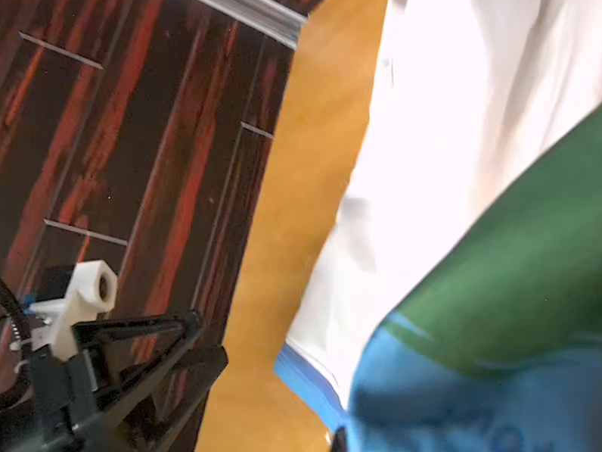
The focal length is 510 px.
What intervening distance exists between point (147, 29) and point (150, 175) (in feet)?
0.74

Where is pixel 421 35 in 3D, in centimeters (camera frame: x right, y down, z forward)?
(7.9, -11.5, 30.8)

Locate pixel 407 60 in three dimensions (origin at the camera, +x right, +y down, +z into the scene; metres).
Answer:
(0.073, -0.104, 0.323)

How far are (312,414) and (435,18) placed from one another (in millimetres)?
323

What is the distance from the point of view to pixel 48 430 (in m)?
0.33

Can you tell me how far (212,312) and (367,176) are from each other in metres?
0.48

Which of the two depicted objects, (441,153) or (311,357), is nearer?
(441,153)

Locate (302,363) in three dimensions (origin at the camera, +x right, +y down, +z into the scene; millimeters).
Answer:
(5, 100, 422)

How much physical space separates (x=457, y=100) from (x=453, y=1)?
5.9cm

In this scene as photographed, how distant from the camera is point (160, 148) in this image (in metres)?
0.82

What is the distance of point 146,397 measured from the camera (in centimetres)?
37.7

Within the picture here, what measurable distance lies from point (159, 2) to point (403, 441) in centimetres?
88.4

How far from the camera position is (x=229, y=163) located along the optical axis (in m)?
0.86

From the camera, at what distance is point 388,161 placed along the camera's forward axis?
367 millimetres

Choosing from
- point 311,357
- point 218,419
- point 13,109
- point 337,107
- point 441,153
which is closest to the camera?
point 441,153

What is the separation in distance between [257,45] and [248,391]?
0.56m

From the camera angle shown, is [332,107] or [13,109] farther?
[13,109]

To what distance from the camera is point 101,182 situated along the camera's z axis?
78.6 centimetres

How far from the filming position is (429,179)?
0.31 metres

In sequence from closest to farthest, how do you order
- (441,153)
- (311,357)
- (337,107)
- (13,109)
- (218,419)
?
(441,153) < (311,357) < (337,107) < (218,419) < (13,109)

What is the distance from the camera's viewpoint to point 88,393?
1.082 ft

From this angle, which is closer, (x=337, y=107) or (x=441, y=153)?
(x=441, y=153)

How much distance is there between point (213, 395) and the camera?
72.3 cm
